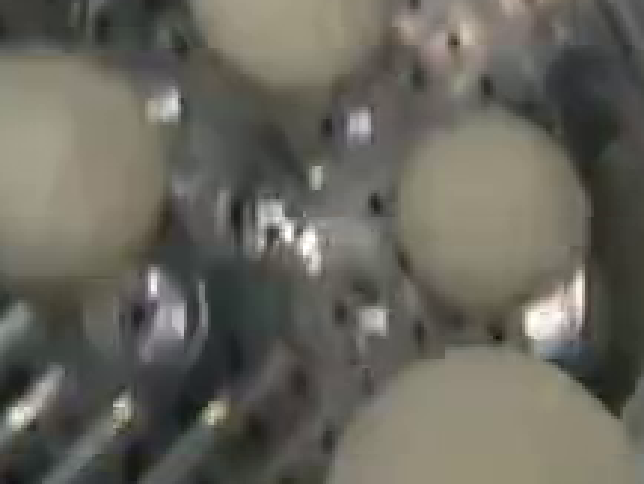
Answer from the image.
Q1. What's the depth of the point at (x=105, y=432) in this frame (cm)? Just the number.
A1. 32.7

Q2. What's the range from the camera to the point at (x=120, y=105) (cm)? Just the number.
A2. 31.9

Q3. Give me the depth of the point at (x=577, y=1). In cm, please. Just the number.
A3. 36.2

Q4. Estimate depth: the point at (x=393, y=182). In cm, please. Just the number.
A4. 37.4

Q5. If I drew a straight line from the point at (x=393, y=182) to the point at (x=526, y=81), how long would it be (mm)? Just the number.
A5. 72

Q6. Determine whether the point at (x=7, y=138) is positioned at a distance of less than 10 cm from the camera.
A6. Nope

